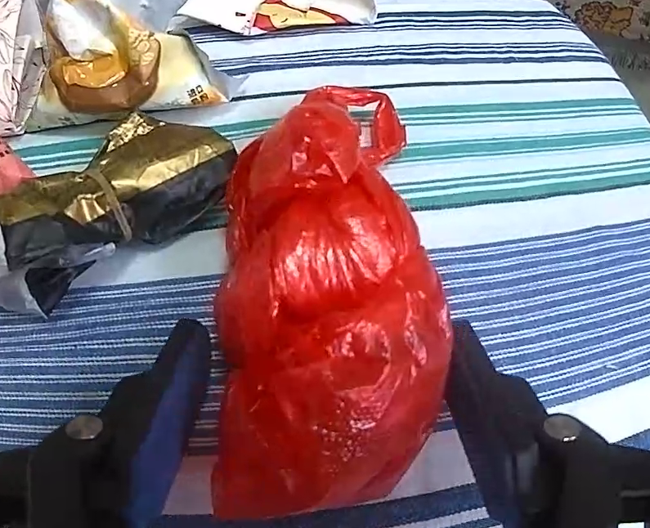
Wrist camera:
what is distance of pixel (326, 449) to the camera
(a) 8.4 centimetres
(b) 13.7 centimetres
a
which of pixel (562, 253) and pixel (476, 14) does the camera see from farther away
(a) pixel (562, 253)
(b) pixel (476, 14)
b
depth from camera for pixel (95, 110)
(a) 30.2 centimetres
(b) 7.8 centimetres
(c) 15.4 centimetres
c
how far apart pixel (326, 449) and pixel (118, 225)
(a) 2.7 centimetres
(b) 4.7 centimetres
(c) 14.5 centimetres
(d) 8.3 centimetres
d
I want to know how far pixel (118, 225) is from the camera.
(a) 12.8 centimetres
(b) 2.8 centimetres
(c) 6.0 centimetres
a
please estimate depth for pixel (284, 456)
(a) 12.3 centimetres
(b) 17.3 centimetres
(c) 8.7 centimetres
c
